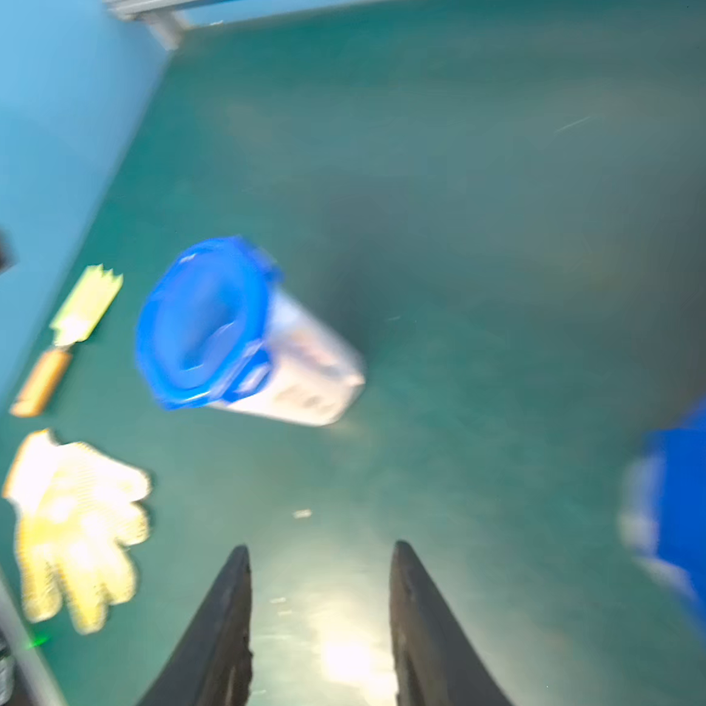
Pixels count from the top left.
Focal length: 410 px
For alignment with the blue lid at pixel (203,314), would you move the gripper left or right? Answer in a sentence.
To grasp the blue lid at pixel (203,314), the jaws have to slide left.

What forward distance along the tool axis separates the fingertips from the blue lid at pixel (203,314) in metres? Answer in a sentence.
For the fingertips to be even with the blue lid at pixel (203,314), the arm must advance 0.147m.

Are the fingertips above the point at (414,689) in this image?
Yes.

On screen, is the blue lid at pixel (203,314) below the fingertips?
No.

